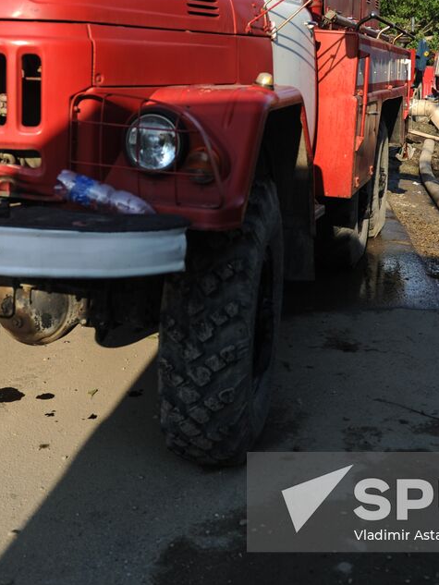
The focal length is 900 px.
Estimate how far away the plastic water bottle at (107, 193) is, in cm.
301.8
